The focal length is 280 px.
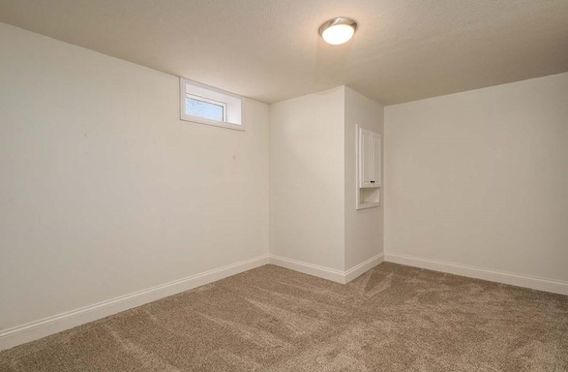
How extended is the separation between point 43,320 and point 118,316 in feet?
1.76

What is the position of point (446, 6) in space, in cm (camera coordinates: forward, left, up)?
(187, -108, 119)

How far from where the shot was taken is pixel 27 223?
2.04m

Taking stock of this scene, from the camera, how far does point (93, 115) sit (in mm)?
2381

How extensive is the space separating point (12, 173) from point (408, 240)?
4.48 meters

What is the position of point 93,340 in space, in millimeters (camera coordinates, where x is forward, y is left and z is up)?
(2064, 1465, -1184)

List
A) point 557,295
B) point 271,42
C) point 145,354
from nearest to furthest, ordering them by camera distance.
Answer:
point 145,354
point 271,42
point 557,295

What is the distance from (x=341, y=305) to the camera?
8.86 ft

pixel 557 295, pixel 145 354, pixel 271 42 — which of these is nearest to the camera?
pixel 145 354

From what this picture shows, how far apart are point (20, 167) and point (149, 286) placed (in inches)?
59.9

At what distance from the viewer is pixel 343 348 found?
1988mm

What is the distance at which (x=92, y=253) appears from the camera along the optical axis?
2377 millimetres

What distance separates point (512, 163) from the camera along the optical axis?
3331 mm

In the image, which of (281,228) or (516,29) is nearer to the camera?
(516,29)

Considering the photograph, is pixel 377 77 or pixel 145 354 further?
pixel 377 77

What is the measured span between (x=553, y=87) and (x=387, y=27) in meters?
2.37

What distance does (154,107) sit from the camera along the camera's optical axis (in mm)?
2805

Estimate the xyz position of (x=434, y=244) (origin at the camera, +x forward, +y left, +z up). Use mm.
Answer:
(3867, -2074, -806)

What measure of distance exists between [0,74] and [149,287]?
2.14 meters

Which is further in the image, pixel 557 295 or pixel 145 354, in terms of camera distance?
pixel 557 295

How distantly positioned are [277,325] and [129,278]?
1.50 meters

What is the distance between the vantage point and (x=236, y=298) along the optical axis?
9.32 feet

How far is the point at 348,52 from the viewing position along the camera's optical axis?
2.49 metres
